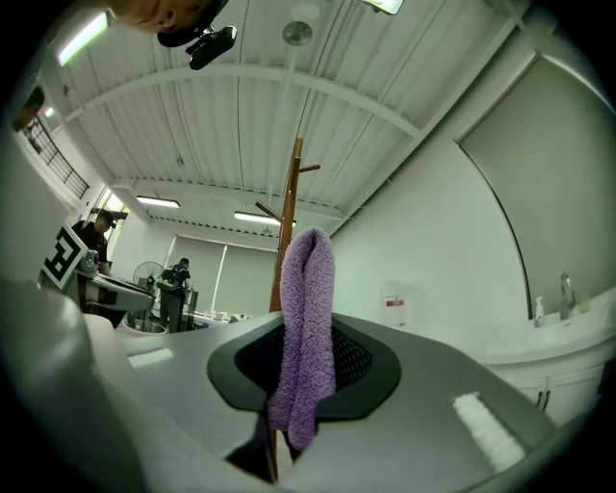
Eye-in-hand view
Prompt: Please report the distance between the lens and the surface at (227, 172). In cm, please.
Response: 199.1 cm, roughly.

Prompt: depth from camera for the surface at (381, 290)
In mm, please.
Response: Maybe 1437 mm.

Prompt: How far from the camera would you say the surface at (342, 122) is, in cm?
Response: Maybe 132.5 cm.

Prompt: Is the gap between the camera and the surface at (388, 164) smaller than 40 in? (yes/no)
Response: no

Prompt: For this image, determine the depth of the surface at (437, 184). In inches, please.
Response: Approximately 45.5 in.

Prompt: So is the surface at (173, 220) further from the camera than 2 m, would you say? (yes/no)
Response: yes

